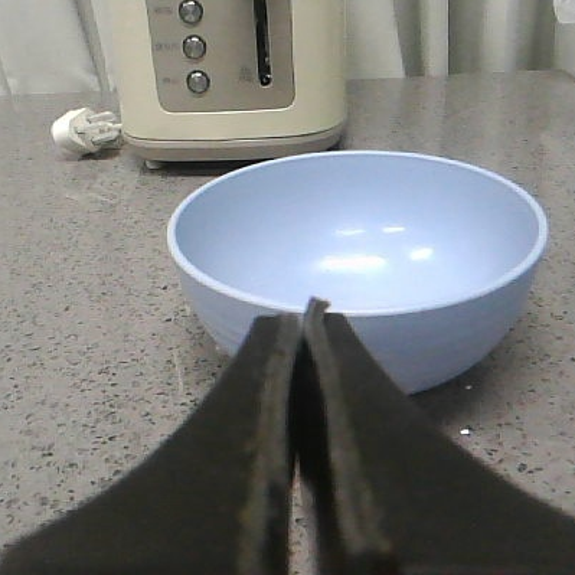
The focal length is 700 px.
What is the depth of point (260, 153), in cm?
44.4
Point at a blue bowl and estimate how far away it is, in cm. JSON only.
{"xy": [420, 247], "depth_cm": 30.7}
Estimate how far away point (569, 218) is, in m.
0.38
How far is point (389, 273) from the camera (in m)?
0.31
